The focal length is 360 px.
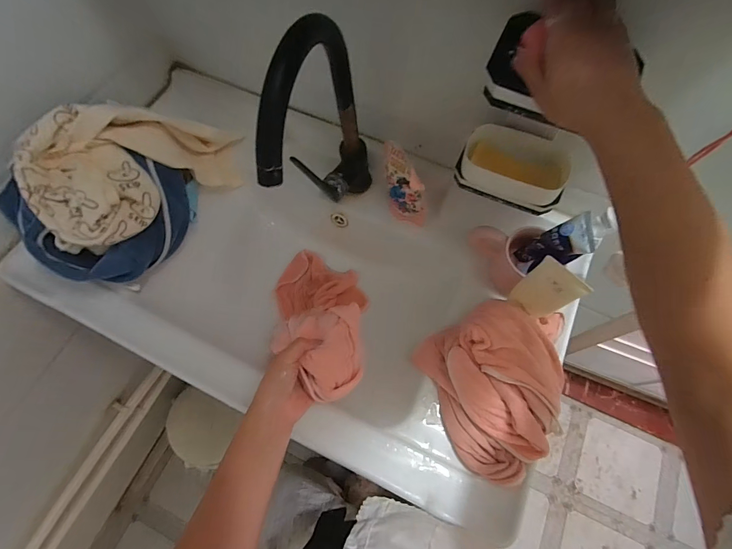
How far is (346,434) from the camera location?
47.9 cm

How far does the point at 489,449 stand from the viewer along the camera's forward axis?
453mm

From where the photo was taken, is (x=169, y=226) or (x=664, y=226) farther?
(x=169, y=226)

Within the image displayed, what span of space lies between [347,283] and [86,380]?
61.4 cm

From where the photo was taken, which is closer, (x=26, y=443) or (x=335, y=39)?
(x=335, y=39)

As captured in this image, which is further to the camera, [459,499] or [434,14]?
[434,14]

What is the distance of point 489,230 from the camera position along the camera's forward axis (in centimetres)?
54.9

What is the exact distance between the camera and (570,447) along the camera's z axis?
44.58 inches

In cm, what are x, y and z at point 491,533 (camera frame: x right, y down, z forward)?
(14.6, 30.0, 42.3)

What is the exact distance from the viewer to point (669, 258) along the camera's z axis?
0.861 feet

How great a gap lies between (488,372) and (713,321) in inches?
9.00

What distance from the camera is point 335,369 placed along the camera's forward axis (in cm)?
43.9

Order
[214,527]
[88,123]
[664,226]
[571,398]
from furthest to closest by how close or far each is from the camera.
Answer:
[571,398] > [88,123] > [214,527] > [664,226]

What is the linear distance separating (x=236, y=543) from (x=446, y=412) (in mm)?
279

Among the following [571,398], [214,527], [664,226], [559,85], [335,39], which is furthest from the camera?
[571,398]

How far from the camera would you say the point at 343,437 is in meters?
0.48

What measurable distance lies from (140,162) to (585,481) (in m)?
1.38

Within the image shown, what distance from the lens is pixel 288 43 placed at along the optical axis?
300 mm

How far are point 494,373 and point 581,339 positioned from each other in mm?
758

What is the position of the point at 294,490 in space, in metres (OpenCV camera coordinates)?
(-0.126, 0.382, 0.645)

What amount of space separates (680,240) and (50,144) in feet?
2.16

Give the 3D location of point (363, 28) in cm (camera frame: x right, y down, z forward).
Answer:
(-0.4, -37.9, 56.1)

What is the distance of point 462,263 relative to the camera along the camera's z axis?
576 millimetres
